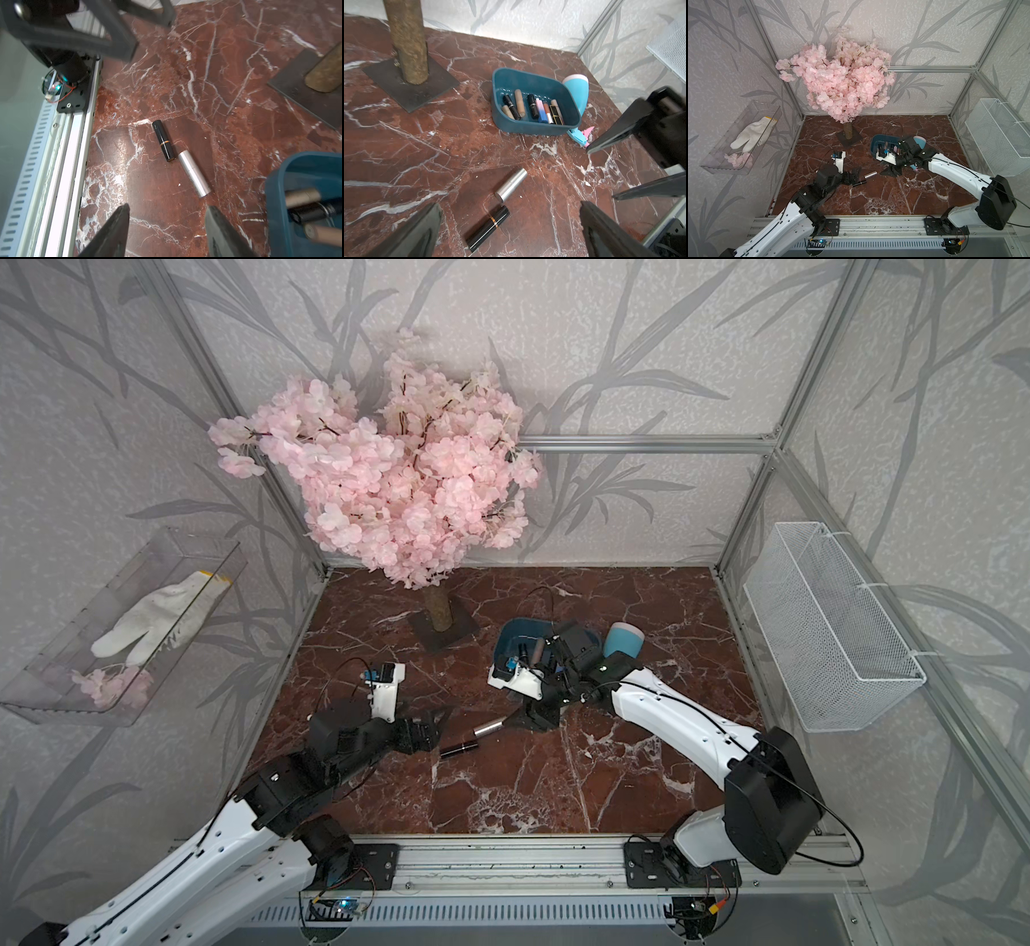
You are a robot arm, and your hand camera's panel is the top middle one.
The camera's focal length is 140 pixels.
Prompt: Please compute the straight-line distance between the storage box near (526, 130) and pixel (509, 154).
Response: 0.067 m

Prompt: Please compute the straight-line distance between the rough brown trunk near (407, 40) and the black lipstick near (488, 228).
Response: 0.332 m

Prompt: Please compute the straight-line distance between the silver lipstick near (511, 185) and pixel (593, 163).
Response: 0.278 m

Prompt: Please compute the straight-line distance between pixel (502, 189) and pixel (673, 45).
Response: 0.683 m

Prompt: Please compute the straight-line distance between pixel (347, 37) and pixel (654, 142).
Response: 0.617 m

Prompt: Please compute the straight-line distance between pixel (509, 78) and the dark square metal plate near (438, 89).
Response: 0.187 m

